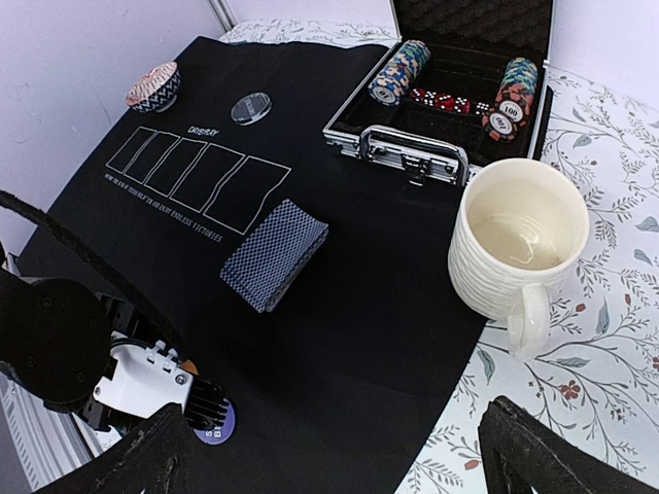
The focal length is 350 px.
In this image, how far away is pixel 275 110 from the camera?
0.451 metres

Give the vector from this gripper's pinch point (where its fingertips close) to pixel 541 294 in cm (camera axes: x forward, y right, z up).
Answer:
(9.0, 12.4, 2.3)

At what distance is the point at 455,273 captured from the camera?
255 mm

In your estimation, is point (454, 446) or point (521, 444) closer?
point (521, 444)

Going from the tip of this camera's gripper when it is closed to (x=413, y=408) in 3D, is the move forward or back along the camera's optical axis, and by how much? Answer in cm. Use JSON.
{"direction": "forward", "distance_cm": 14.5}

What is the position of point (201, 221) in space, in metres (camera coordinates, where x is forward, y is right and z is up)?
(0.387, -0.150, 0.028)

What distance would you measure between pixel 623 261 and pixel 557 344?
10.4 cm

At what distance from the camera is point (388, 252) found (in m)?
0.306

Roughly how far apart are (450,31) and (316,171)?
0.833 ft

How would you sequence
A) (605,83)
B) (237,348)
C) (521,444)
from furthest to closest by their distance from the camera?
(605,83)
(237,348)
(521,444)

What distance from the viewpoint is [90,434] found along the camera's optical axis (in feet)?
0.963

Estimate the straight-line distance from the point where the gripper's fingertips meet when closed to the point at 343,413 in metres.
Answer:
0.175

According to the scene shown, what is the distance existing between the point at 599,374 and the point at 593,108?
1.013 ft

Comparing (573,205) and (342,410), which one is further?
(342,410)

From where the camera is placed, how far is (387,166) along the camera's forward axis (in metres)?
0.352

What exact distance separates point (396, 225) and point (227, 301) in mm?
176

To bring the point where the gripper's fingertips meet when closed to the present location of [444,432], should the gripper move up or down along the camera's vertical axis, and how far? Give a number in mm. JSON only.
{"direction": "down", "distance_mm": 85}

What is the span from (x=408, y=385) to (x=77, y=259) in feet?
1.571

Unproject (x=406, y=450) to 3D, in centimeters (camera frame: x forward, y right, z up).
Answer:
(22.4, 5.5, -15.0)

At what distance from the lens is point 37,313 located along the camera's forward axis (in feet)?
0.360

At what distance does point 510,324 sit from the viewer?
21.9 cm

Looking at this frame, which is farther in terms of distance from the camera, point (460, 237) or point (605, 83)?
point (605, 83)

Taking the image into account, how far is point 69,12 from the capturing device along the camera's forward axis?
43.0 cm

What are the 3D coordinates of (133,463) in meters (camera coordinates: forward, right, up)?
(0.063, -0.047, -0.051)

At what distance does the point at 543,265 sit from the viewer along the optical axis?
0.253 meters

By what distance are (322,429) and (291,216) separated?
18.9 centimetres

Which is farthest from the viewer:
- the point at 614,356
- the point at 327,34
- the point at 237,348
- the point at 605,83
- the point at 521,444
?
the point at 327,34
